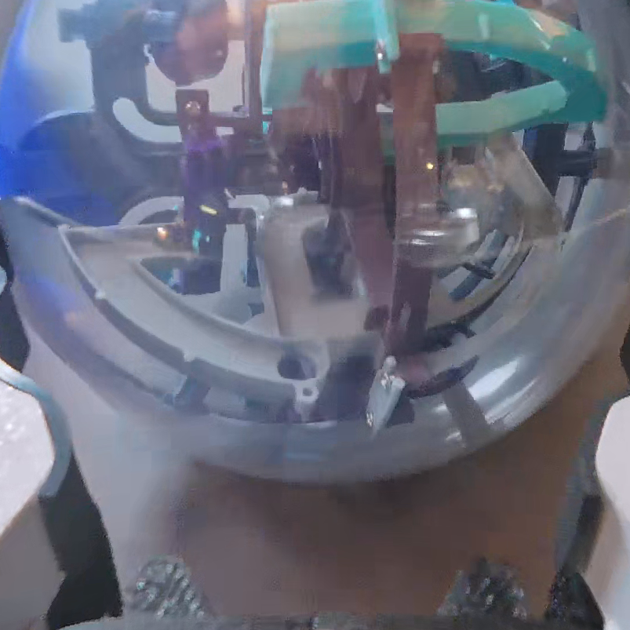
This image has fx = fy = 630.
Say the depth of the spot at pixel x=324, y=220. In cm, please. 11.2 centimetres
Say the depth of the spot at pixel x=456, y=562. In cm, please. 18.9 centimetres
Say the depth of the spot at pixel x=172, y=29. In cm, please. 10.8 centimetres
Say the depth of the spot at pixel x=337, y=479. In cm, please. 13.2 centimetres
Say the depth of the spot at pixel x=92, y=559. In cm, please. 17.5 centimetres
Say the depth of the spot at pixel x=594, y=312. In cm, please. 12.1 centimetres
